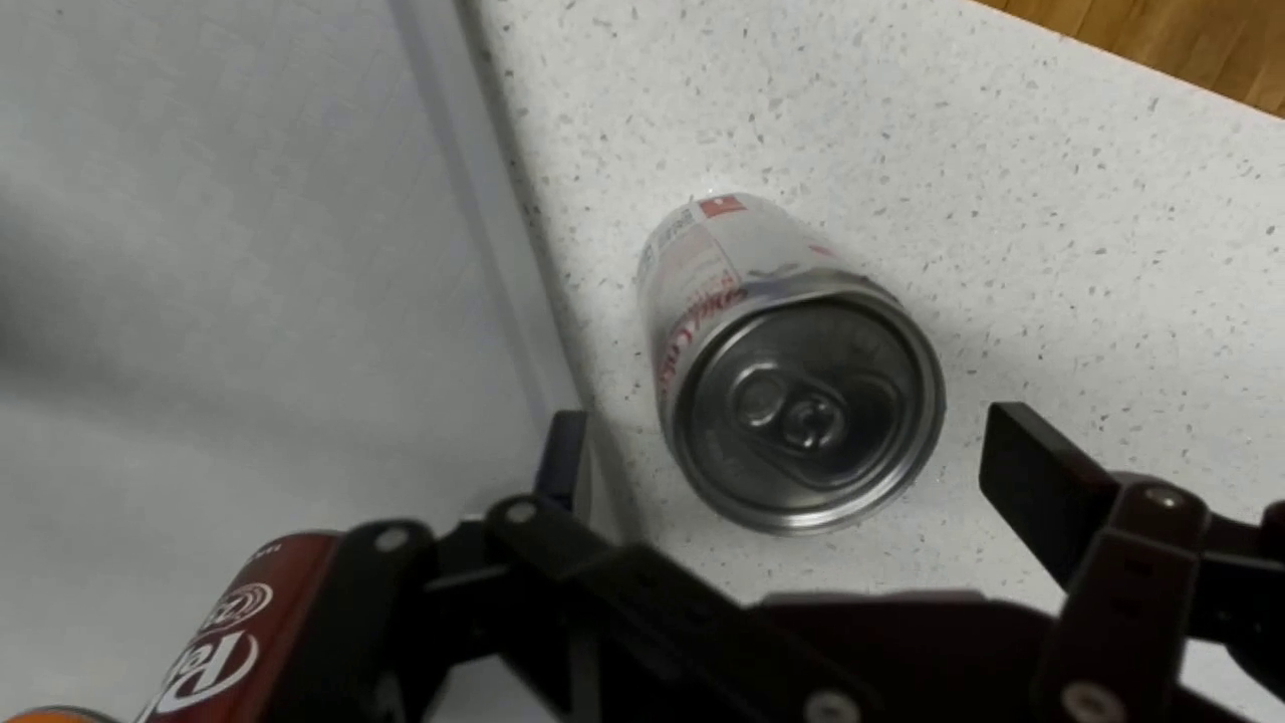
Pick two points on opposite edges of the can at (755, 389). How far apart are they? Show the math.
Real span: about 5.1 cm
Opposite edges: (686, 475), (852, 270)
Apparent span = sqrt((852 - 686)^2 + (475 - 270)^2) = 264 px
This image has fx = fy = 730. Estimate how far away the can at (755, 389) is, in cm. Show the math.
Depth = focal length * real span / apparent span = 730 * 5.1 / 264 = 14.1 cm
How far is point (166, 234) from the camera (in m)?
0.22
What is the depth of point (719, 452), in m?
0.14
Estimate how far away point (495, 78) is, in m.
0.21
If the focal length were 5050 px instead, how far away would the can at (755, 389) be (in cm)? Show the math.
Depth = focal length * real span / apparent span = 5050 * 5.1 / 264 = 97.6 cm
